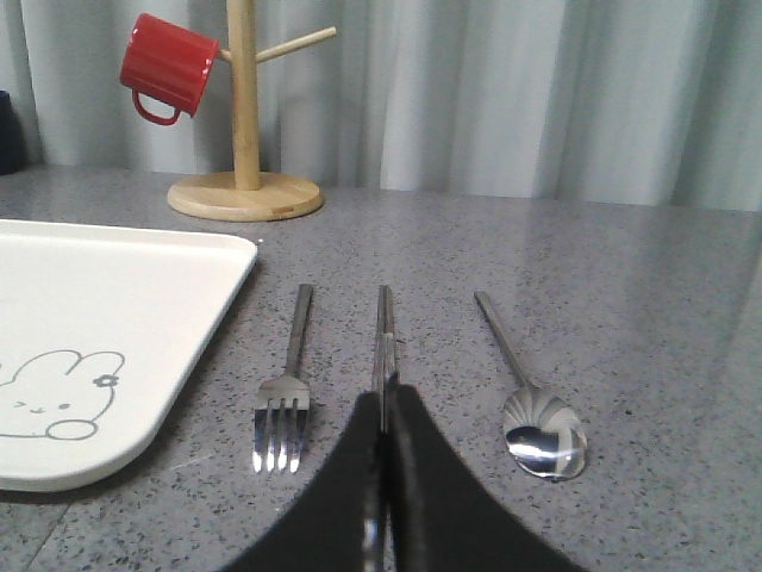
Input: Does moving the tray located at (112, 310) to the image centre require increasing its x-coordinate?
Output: yes
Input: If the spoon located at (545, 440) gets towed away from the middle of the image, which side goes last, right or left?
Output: left
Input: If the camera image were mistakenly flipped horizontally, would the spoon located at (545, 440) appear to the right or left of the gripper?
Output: left
